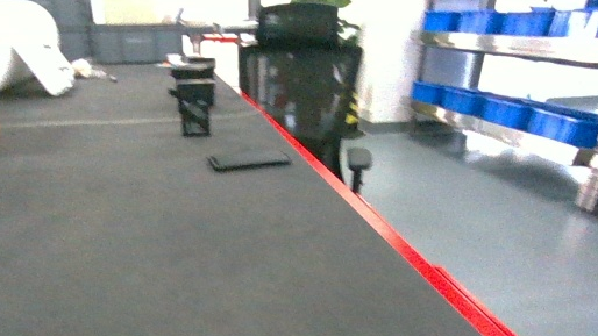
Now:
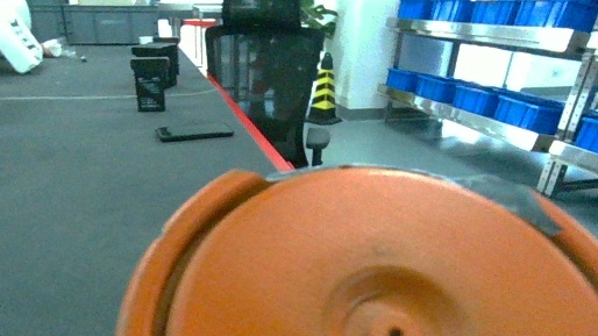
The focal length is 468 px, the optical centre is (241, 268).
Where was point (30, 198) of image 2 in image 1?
[91, 241]
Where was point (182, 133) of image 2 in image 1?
[236, 161]
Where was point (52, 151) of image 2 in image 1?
[104, 184]
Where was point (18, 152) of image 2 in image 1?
[67, 186]
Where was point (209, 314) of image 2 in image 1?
out of view
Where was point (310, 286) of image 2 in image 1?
out of view
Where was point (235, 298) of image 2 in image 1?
out of view
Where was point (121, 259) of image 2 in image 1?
[208, 320]
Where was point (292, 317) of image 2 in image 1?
out of view
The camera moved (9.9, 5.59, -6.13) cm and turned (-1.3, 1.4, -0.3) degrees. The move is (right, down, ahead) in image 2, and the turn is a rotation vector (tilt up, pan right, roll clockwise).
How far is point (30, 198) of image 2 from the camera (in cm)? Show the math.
In image 1: (91, 241)
Lens distortion: small
With the camera's turn undone = (91, 241) rotated by (1.3, -1.4, 0.3) degrees = (78, 229)
Shift in x = 78 - 30 = 48 px
Pixels from centre = 78 - 241 = -163 px
Depth = (focal length * move right - pixels from centre * move ahead) / shift = (468 * 9.9 - (-163) * (-6.13)) / 48 = (4633.2 - 999.19) / 48 = 3634.01 / 48 = 75.7 cm
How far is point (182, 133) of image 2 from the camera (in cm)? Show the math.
In image 1: (236, 161)
Lens distortion: small
With the camera's turn undone = (236, 161) rotated by (1.3, -1.4, 0.3) degrees = (225, 150)
Shift in x = 225 - 182 = 43 px
Pixels from centre = 225 - 241 = -16 px
Depth = (focal length * move right - pixels from centre * move ahead) / shift = (468 * 9.9 - (-16) * (-6.13)) / 43 = (4633.2 - 98.08) / 43 = 4535.12 / 43 = 105.5 cm
